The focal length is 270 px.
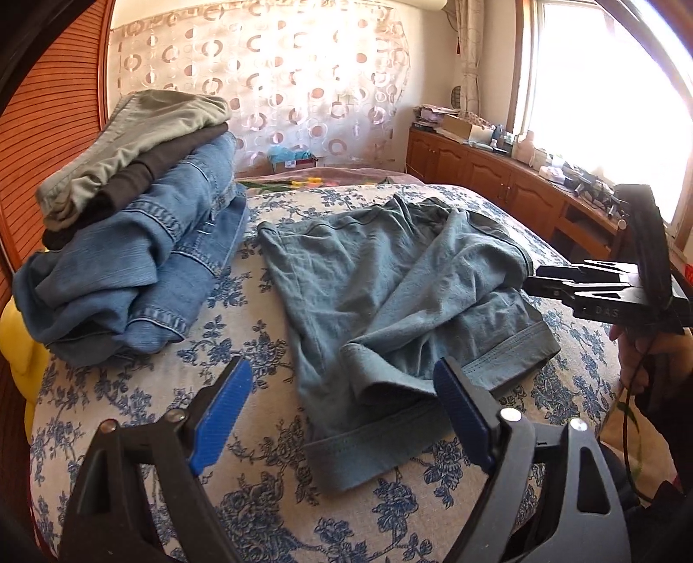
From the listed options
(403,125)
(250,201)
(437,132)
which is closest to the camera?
(250,201)

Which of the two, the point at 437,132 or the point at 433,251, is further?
the point at 437,132

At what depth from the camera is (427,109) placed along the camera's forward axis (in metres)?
1.735

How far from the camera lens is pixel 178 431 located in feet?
0.198

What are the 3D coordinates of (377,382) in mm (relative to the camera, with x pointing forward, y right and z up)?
(118, 15, -44)

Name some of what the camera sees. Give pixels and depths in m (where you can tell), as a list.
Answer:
- flowered bed cover [259, 498]: 0.102 m
- yellow plush [17, 347]

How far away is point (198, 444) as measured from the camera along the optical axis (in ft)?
0.194

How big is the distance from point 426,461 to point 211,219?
241 millimetres

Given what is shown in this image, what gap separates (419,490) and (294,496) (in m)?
0.066

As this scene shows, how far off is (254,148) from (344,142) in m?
0.699

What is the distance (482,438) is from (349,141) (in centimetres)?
218.4

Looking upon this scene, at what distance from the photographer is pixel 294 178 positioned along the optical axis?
47.78 inches

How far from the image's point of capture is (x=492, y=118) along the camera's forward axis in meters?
1.535

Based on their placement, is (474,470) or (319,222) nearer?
(474,470)

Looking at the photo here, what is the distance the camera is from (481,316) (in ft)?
0.607

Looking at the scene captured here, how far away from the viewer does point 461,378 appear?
9.0 cm

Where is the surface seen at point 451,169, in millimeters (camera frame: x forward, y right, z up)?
(1658, 757, 845)

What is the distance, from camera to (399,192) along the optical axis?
43.1 cm
